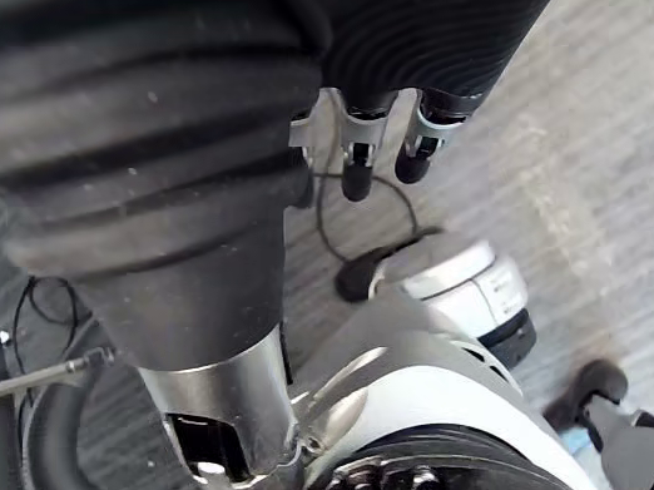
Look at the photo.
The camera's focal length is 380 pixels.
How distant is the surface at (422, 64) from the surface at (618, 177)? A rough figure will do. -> 0.60 meters.
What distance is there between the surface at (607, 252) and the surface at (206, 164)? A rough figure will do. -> 0.66 meters.
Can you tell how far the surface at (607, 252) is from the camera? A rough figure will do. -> 0.56 meters.
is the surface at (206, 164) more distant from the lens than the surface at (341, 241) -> No.
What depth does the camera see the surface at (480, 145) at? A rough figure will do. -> 0.58 meters.
